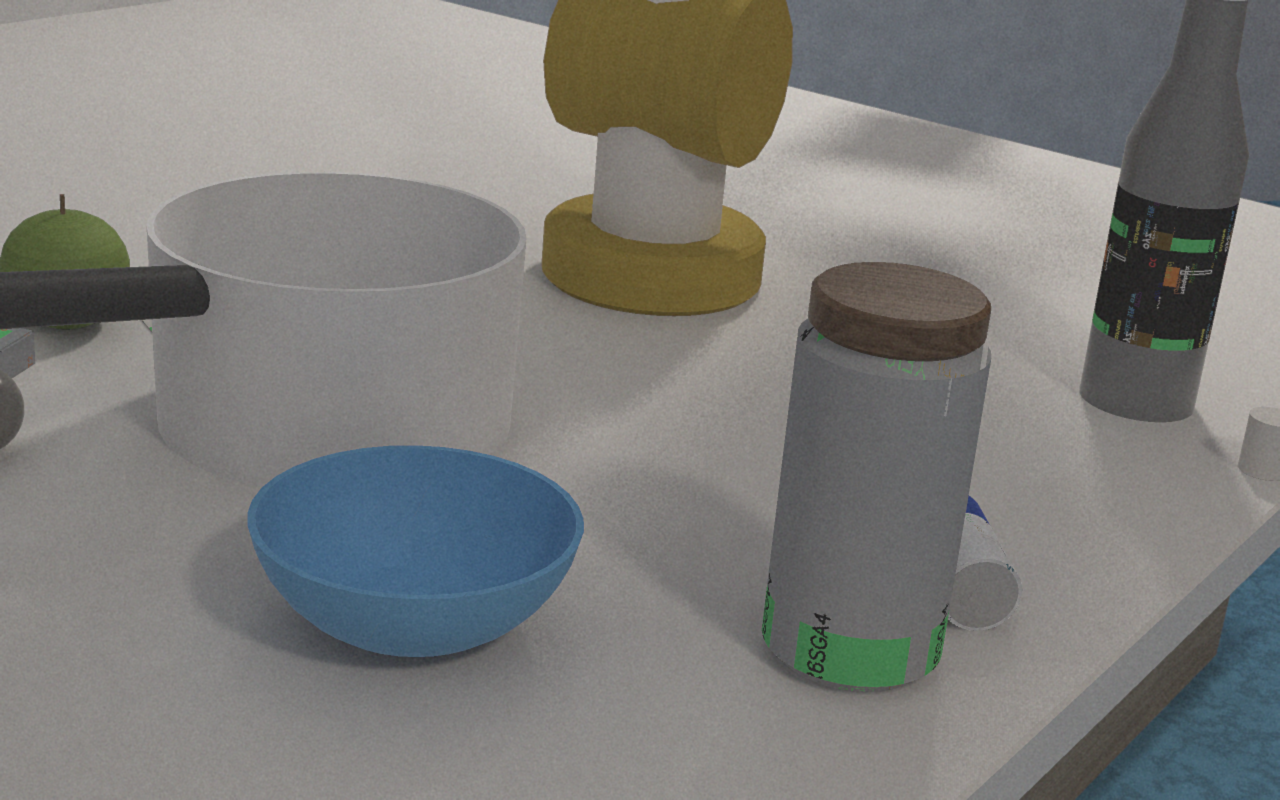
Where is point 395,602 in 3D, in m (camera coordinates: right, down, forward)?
(-0.085, 0.070, 0.643)

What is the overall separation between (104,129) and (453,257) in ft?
1.576

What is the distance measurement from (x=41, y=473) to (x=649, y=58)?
0.393 m

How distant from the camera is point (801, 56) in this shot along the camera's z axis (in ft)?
13.909

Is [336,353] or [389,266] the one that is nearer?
[336,353]

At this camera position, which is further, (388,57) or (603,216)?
(388,57)

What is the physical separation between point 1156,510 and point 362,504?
0.368m

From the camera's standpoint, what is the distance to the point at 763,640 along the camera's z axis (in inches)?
28.45

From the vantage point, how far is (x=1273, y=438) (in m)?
0.892

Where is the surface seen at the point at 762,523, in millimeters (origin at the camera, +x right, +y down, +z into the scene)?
(54, 54, 815)

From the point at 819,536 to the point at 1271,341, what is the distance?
1.710ft

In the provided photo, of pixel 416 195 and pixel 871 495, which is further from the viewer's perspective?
pixel 416 195

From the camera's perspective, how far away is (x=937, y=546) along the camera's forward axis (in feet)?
2.201

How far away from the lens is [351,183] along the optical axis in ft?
3.023

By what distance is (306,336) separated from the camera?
776 mm

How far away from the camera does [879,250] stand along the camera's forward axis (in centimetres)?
118.3

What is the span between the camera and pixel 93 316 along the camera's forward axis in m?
0.738

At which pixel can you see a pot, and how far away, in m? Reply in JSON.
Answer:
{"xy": [308, 347], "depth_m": 0.778}
